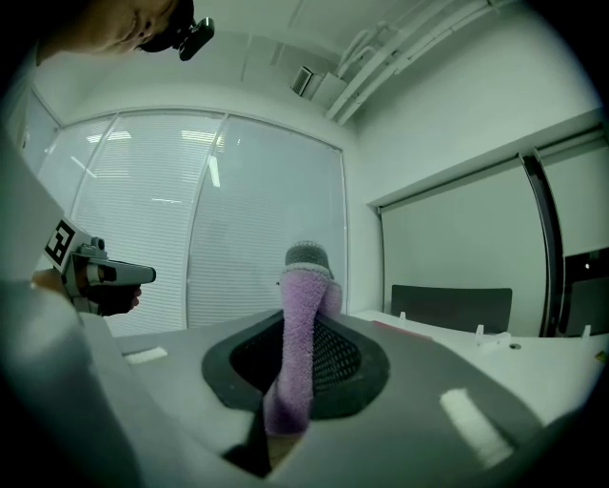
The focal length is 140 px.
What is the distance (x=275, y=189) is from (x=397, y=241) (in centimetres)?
121.8

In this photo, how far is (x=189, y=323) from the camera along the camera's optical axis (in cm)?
71.5

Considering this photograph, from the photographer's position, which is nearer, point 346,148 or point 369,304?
point 369,304

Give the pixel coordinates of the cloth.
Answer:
[297,354]

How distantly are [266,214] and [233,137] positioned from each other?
0.781 m

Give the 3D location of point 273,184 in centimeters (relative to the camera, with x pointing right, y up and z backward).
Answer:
(-23.6, 44.2, -110.3)

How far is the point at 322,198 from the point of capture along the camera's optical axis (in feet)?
4.138

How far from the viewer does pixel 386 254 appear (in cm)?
133.4

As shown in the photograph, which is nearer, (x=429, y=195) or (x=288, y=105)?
(x=429, y=195)

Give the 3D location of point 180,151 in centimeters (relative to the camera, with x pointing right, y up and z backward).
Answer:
(-97.3, 70.1, -82.6)

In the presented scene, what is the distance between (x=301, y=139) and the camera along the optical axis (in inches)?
51.12

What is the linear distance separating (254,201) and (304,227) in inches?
17.20

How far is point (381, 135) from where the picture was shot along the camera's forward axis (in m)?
1.328

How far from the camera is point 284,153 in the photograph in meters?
1.192

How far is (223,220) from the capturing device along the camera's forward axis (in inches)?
36.02

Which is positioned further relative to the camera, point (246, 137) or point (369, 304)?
point (369, 304)

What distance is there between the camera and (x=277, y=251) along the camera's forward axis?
3.372 ft

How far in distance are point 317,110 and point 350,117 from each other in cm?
61.9
